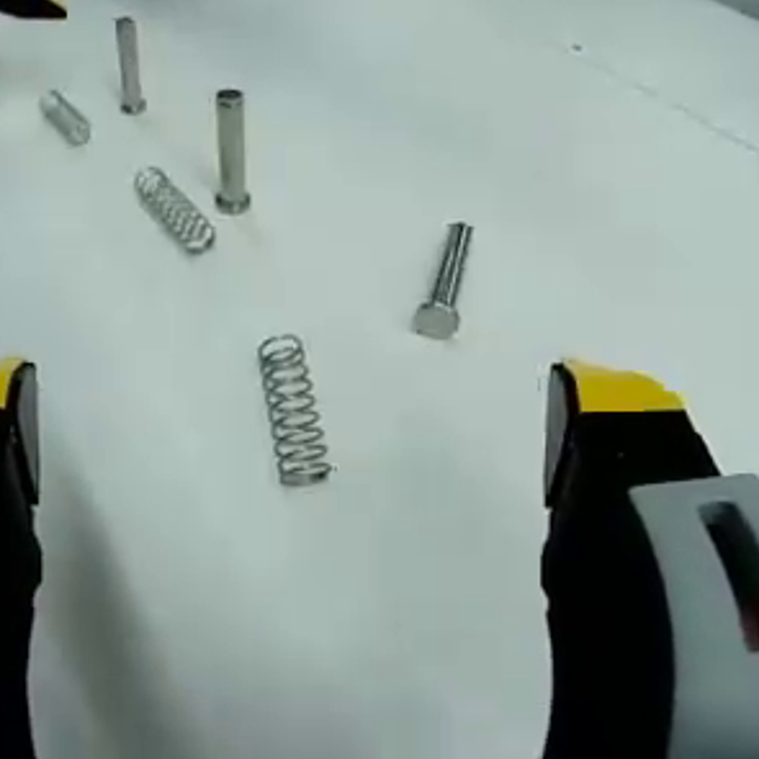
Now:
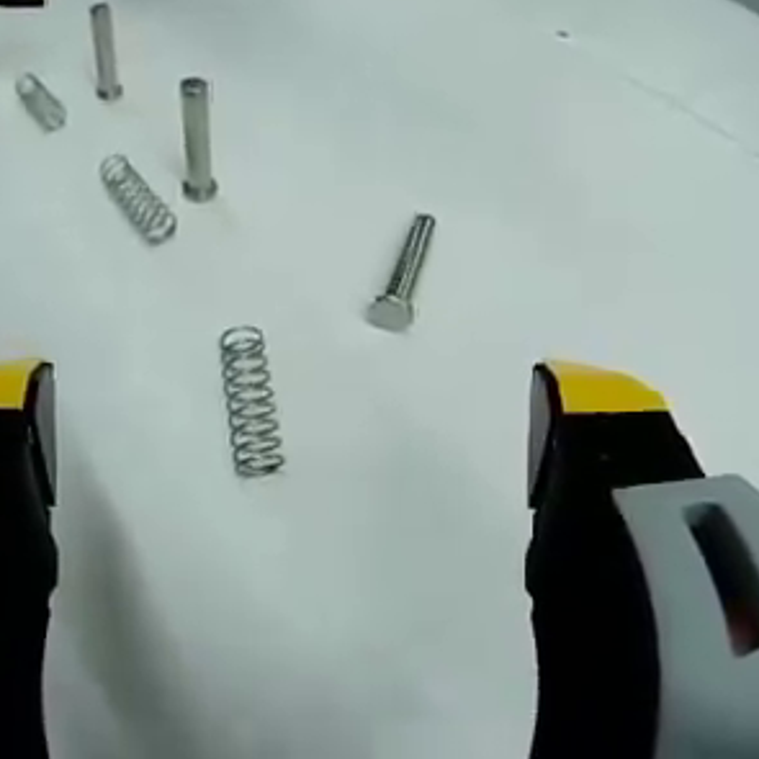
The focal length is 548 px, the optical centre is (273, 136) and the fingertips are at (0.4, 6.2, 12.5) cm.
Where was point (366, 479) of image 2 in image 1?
[411, 486]
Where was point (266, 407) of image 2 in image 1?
[309, 416]
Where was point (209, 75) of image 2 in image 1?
[242, 87]
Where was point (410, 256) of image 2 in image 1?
[450, 264]
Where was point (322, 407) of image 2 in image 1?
[366, 415]
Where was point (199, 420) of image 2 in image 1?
[239, 430]
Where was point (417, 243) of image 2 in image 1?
[456, 252]
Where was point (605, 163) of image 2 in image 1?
[626, 172]
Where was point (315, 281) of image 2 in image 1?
[354, 291]
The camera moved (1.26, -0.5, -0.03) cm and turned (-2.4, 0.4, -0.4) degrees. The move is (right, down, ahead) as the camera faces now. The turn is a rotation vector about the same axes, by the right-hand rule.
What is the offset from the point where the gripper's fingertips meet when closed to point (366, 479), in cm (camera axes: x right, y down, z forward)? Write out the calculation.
In image 1: (411, 486)
Lens distortion: too large to triangulate
Depth ≈ 14.3 cm
Right of the camera ≈ 2.9 cm
Down from the camera ≈ 10.6 cm
Offset = (right, down, depth) - fingertips = (2.9, 10.6, 14.3) - (0.4, 6.2, 12.5) = (2.5, 4.4, 1.8) cm
Between the fingers? no
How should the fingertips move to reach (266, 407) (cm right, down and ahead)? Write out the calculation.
In image 1: (309, 416)
Lens distortion: too large to triangulate
Depth ≈ 16.6 cm
Right of the camera ≈ -0.2 cm
Down from the camera ≈ 9.0 cm
Offset = (right, down, depth) - fingertips = (-0.2, 9.0, 16.6) - (0.4, 6.2, 12.5) = (-0.6, 2.8, 4.1) cm
Between the fingers? no
